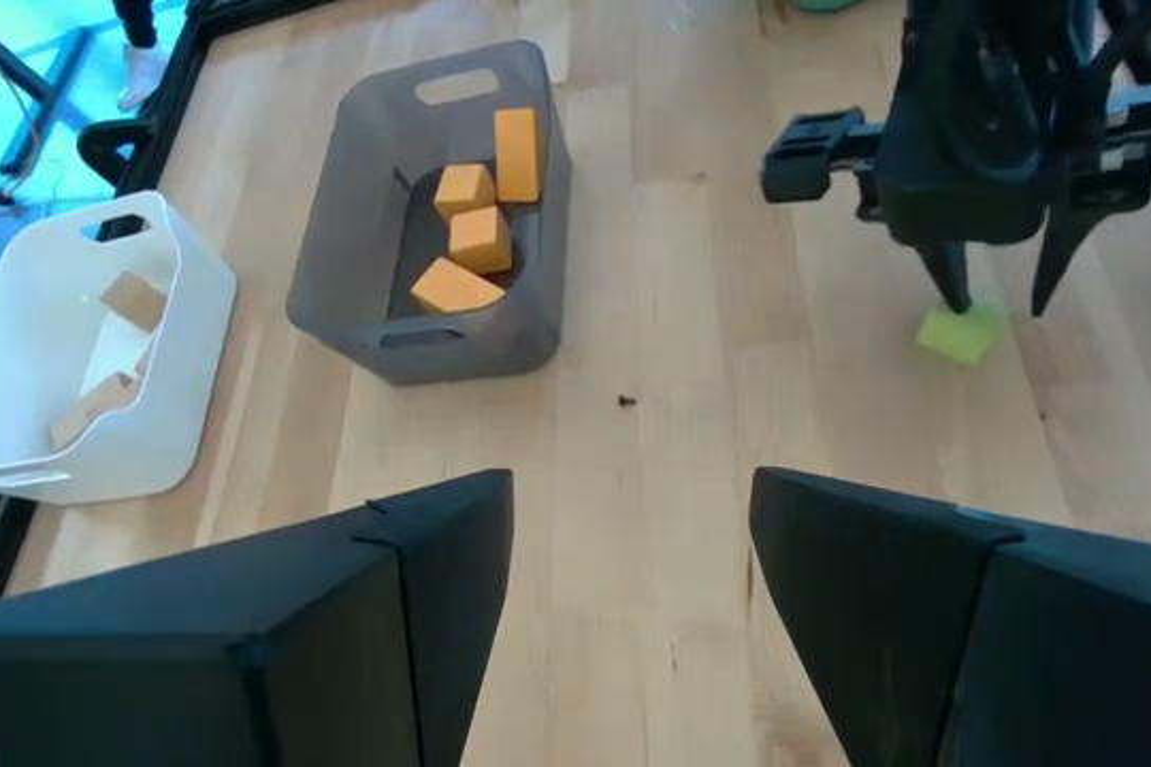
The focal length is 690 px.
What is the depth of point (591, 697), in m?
0.314
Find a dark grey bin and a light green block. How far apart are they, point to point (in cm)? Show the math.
Dark grey bin: at (374, 243), depth ≈ 46.0 cm
Light green block: at (955, 337), depth ≈ 34.7 cm
Difference in the image plane ≈ 33.3 cm
Depth difference = 46.0 - 34.7 = 11.3 cm
Distance = √(difference in the image plane² + depth difference²) = √(33.3² + 11.3²) = 35.2 cm
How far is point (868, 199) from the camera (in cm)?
32.4
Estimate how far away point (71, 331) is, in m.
0.525
